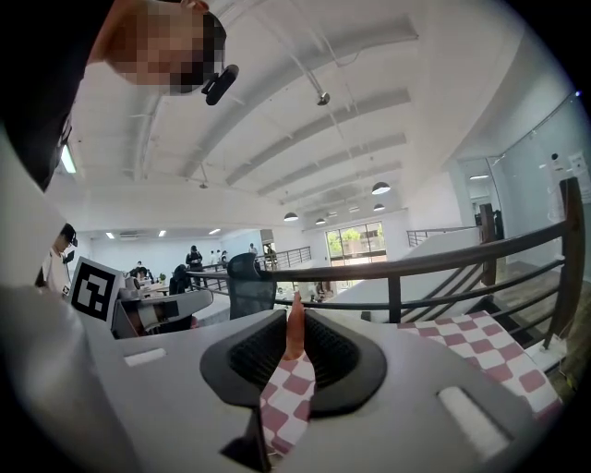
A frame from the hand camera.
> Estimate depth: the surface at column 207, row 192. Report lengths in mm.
Approximately 3856 millimetres.
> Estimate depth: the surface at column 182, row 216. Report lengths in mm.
Approximately 3274 millimetres.
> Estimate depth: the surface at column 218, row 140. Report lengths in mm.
Approximately 2197 millimetres.
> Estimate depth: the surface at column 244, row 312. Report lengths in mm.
Approximately 840 millimetres.
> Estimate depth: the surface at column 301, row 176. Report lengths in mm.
Approximately 4457 millimetres.
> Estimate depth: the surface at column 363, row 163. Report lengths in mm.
Approximately 3982 millimetres.
